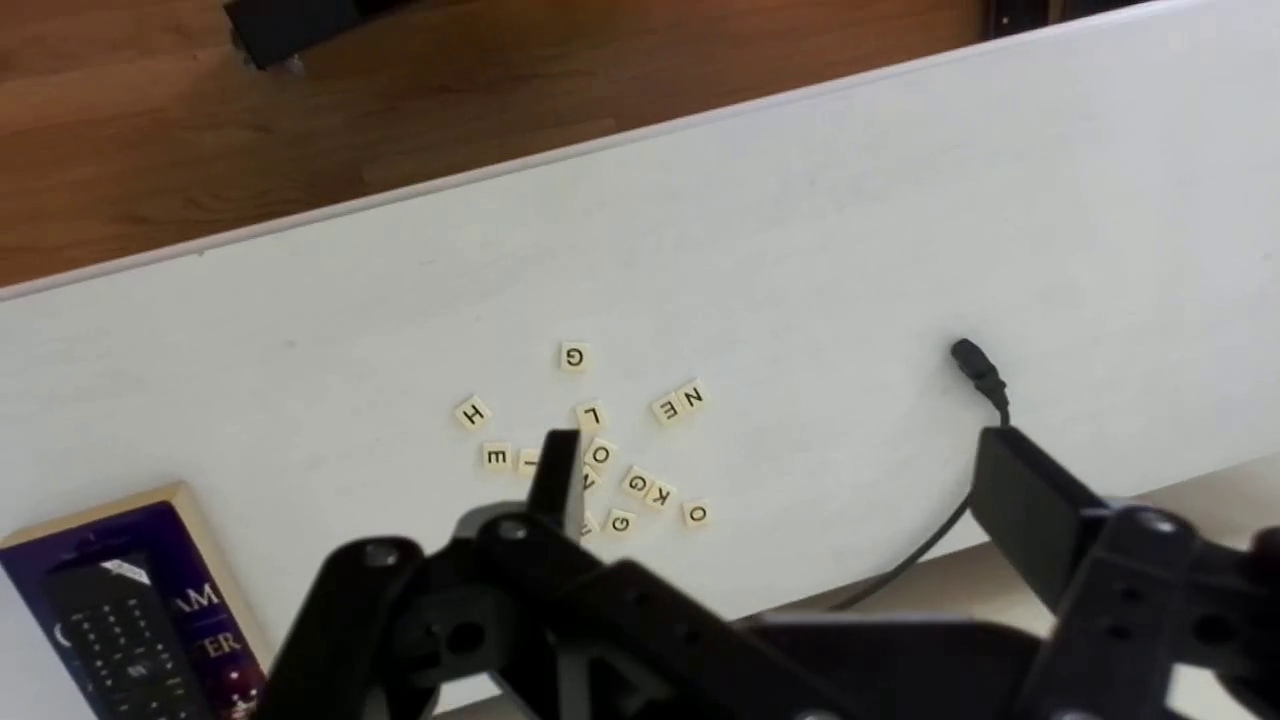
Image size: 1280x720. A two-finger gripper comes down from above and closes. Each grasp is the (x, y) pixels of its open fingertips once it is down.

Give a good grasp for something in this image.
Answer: [[947, 387], [992, 355]]

